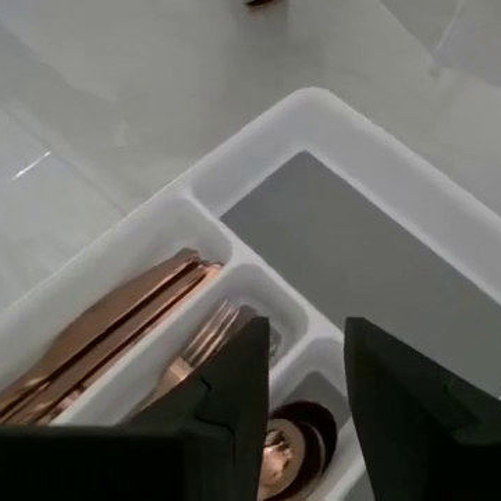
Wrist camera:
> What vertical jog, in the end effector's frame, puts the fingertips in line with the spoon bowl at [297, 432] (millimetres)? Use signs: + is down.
111
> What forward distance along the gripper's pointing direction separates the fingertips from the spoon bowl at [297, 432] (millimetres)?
87
